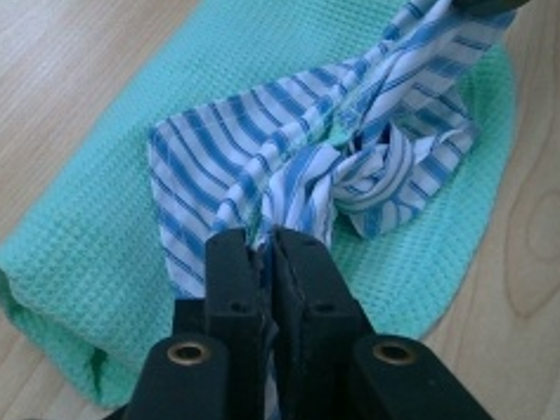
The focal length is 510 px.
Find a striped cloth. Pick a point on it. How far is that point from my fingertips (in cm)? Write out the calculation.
Where the fingertips would meet: at (249, 277), depth ≈ 11.4 cm
Striped cloth: at (343, 140), depth ≈ 12.8 cm
Ahead = object depth - fingertip depth = 12.8 - 11.4 = 1.4 cm
Right of the fingertips ≈ 2.5 cm
Down from the fingertips ≈ -3.3 cm
Total distance = √(ahead² + right² + down²) = √(1.4² + 2.5² + (-3.3)²) = 4.4 cm
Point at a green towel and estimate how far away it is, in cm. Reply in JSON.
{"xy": [291, 15], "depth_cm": 18.5}
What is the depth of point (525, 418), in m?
0.131
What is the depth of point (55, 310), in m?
0.130
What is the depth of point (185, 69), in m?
0.173
